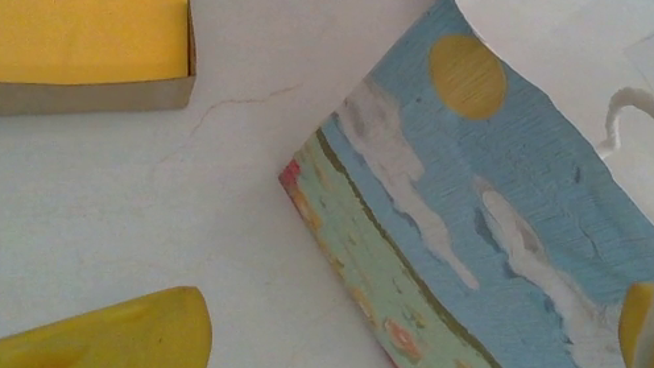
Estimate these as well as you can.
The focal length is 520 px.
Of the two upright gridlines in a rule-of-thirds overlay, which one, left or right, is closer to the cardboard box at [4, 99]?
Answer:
left
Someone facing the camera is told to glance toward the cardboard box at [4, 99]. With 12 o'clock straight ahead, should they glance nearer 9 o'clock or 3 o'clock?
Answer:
3 o'clock
